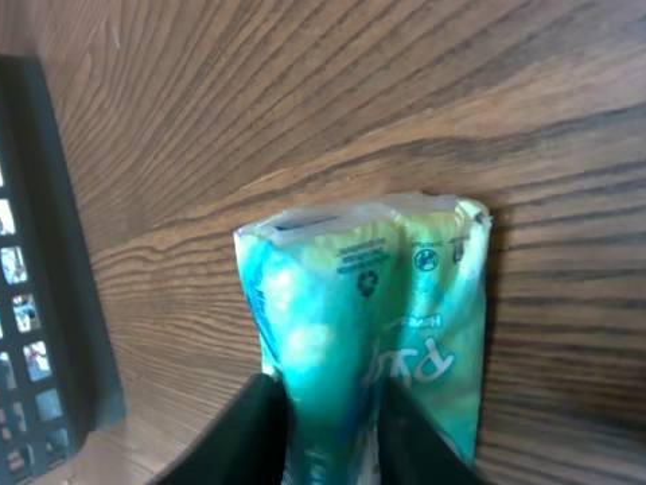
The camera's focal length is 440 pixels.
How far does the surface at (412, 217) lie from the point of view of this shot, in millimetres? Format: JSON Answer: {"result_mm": 89}
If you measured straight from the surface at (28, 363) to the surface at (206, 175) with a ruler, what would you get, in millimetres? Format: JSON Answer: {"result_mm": 232}
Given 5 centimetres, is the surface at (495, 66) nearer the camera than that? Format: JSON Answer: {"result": false}
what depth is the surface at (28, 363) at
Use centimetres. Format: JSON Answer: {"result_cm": 31.5}
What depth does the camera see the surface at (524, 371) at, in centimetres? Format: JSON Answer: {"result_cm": 10.1}
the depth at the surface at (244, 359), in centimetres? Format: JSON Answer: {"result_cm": 20.1}
